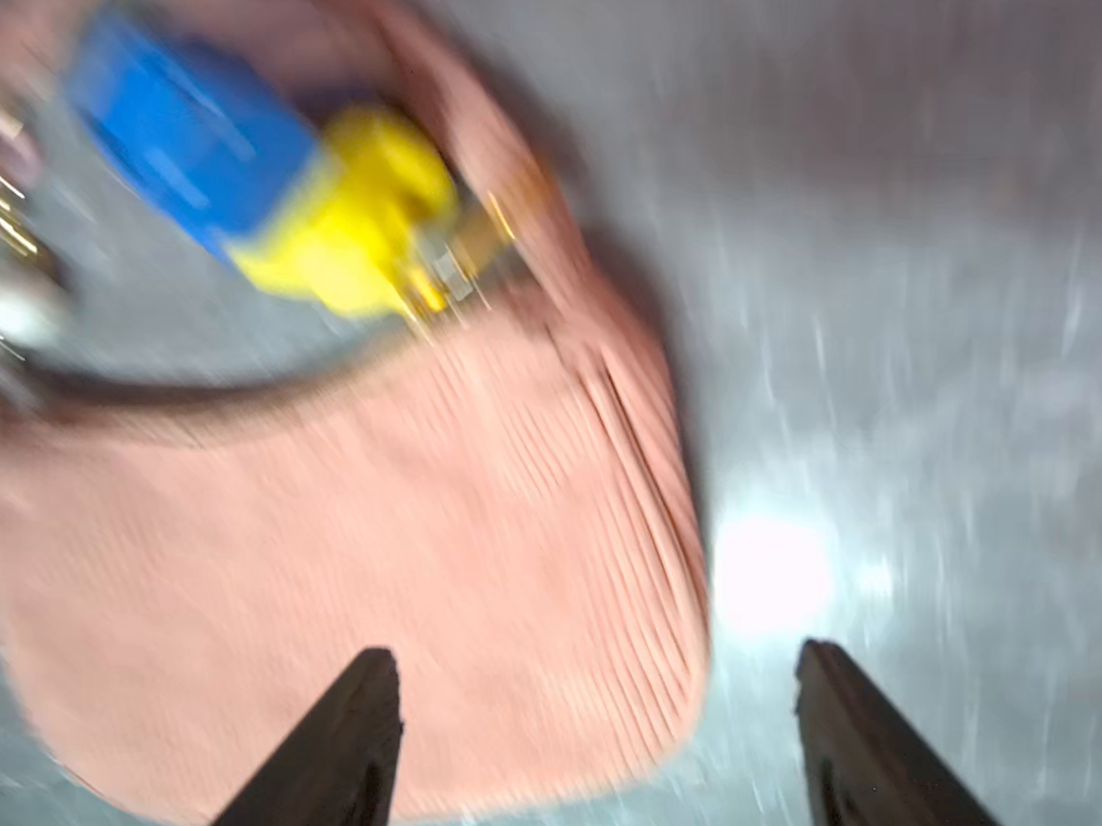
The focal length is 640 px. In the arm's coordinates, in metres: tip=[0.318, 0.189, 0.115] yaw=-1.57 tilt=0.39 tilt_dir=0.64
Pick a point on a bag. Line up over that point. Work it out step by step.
Bag: at (439, 503)
Going straight down, the gripper lands at: (671, 461)
Offset right in the picture: about -0.071 m
Offset up in the picture: about -0.018 m
Picture right, in the arm's axes = (cos(yaw), sin(yaw)) = (cos(-1.57), sin(-1.57)) = (0.001, -1.000)
Picture up, in the arm's axes = (-sin(yaw), cos(yaw)) = (1.000, 0.001)
Move = offset right * picture right + offset up * picture up = -0.071 * (0.001, -1.000) + (-0.018) * (1.000, 0.001) = (-0.018, 0.071) m
Goal = tip + move = (0.318, 0.189) + (-0.018, 0.071) = (0.300, 0.260) m
Distance to move = sqrt((-0.018)^2 + 0.071^2) = 0.073 m
Lined up to begin with (within 0.02 m)? 0.073 >= 0.02, so no
